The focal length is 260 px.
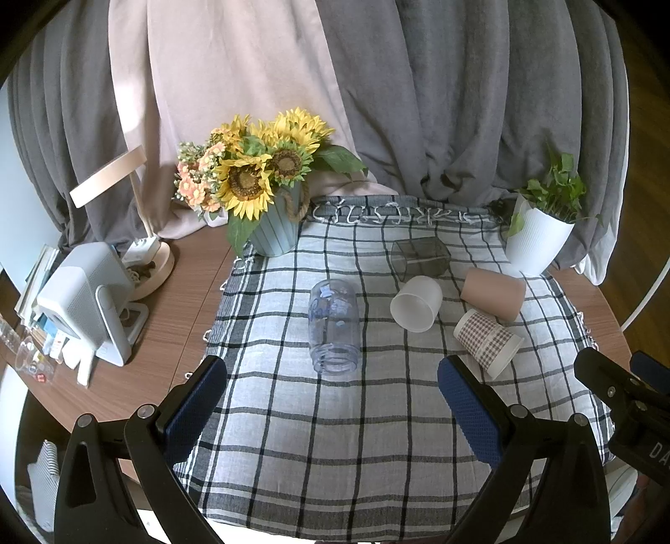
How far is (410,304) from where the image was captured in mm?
348

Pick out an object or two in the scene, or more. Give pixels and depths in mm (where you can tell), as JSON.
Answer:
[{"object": "white plant pot", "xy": [536, 239], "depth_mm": 374}, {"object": "white cup", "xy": [417, 304], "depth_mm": 339}, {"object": "sunflower pot", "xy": [274, 228], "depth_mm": 451}, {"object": "clear plastic cup", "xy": [334, 325]}, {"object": "checked paper cup", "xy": [488, 341], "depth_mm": 287}, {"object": "pink cup", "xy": [493, 293], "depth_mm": 350}]

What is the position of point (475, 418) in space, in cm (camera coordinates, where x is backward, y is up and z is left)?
(-7.0, -4.6, -5.0)

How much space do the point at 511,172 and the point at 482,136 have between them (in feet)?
0.642

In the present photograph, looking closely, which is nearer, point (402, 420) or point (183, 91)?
point (402, 420)

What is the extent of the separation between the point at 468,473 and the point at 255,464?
261 mm

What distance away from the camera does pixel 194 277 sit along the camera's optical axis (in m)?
0.487

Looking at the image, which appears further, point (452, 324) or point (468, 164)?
point (468, 164)

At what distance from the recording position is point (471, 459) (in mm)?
228

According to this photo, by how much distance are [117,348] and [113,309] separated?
6.7cm

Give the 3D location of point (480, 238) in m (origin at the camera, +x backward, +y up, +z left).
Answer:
(-0.524, 0.106, -0.349)

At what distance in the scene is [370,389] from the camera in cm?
31.3

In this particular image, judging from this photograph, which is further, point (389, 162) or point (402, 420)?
point (389, 162)

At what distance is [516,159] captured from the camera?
1.423 feet

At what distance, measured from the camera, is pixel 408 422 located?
0.277 meters

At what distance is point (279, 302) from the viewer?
0.422 meters

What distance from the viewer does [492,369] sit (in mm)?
276

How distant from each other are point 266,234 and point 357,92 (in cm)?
34.2
